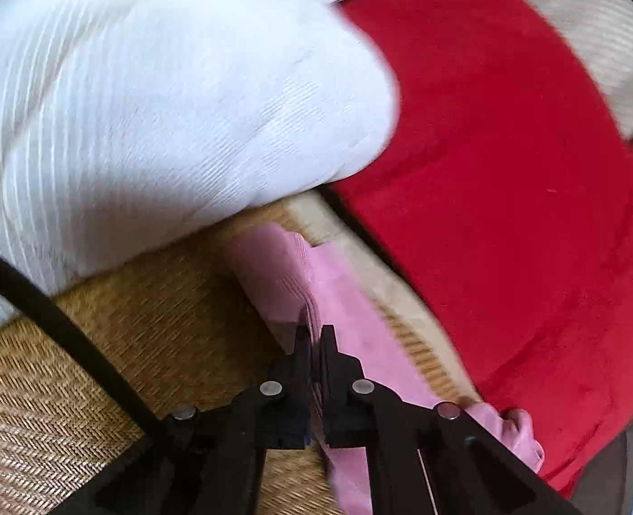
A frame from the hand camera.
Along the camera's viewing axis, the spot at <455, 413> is 7 centimeters out.
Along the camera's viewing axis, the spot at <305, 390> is 8 centimeters out.
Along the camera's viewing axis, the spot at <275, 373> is 9 centimeters out.
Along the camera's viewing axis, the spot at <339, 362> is 10 centimeters out.
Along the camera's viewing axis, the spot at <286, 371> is 9 centimeters out.
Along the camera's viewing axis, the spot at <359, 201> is 28 centimeters out.
